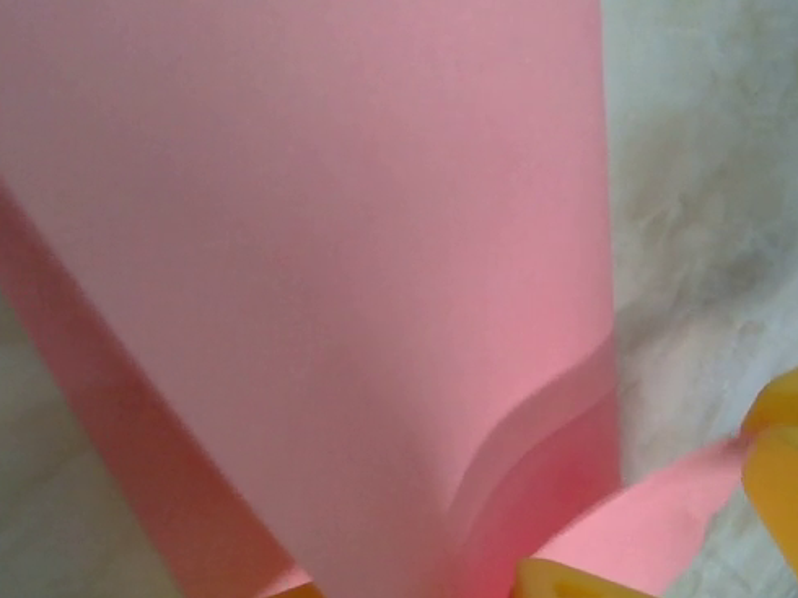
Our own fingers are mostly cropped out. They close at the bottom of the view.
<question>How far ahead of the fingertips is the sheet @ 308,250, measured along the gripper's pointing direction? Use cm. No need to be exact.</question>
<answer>1 cm</answer>
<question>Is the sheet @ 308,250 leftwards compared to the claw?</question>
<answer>Yes</answer>
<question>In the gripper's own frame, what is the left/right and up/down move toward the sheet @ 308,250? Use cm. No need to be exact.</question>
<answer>Left 2 cm, up 5 cm</answer>
